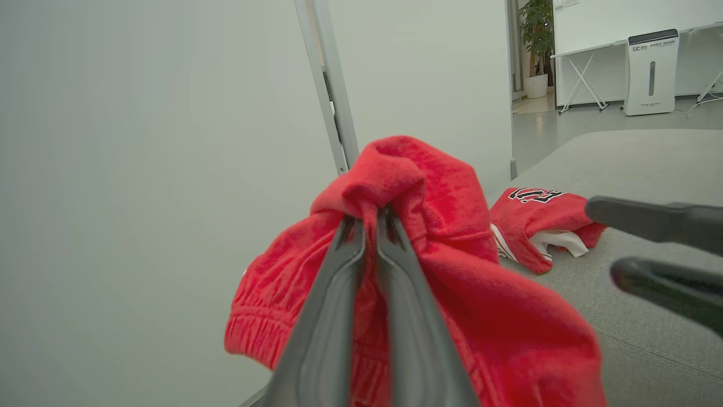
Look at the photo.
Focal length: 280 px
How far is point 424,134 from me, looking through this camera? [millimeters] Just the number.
895
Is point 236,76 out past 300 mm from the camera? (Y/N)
Y
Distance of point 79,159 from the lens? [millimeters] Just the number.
395
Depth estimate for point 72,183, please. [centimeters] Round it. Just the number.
39
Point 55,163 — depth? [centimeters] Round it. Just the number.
38
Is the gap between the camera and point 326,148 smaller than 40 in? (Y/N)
Y
